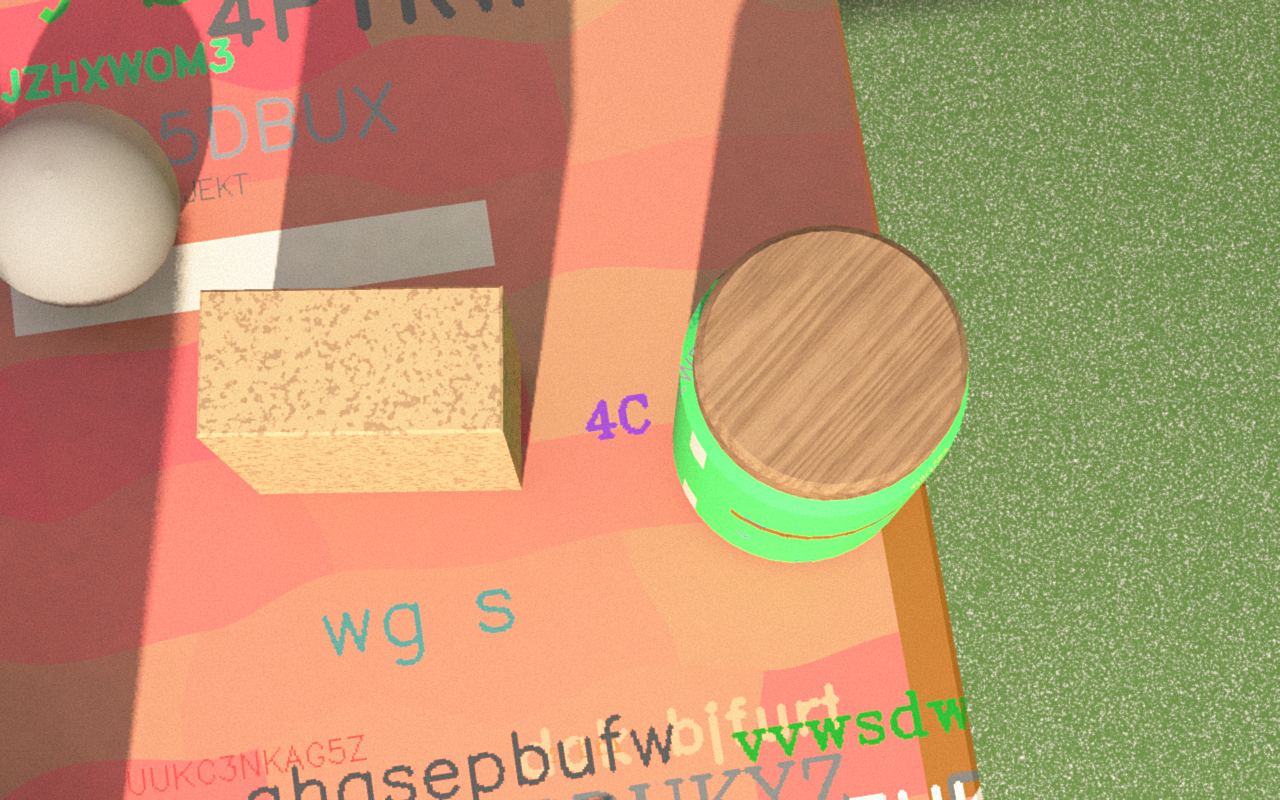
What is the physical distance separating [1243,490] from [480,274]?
34.71 inches

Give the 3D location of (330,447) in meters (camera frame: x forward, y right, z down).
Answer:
(0.543, -0.077, 0.012)

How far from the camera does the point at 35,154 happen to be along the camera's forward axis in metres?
0.58

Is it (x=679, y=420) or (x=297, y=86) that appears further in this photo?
(x=297, y=86)

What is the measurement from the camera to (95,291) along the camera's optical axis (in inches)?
23.30

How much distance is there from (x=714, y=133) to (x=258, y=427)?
181 mm

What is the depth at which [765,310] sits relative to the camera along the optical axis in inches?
19.94

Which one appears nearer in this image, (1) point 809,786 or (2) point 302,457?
(2) point 302,457

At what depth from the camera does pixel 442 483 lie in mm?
603

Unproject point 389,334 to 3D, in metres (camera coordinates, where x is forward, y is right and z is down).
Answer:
(0.530, -0.061, -0.016)

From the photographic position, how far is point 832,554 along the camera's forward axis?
601 millimetres

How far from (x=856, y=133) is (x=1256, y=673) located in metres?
0.84

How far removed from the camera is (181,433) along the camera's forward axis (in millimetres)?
620

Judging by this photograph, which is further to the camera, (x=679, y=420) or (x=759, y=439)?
(x=679, y=420)

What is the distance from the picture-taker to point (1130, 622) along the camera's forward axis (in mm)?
1377

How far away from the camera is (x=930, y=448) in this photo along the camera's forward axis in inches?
19.75

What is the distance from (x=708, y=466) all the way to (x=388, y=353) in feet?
0.27
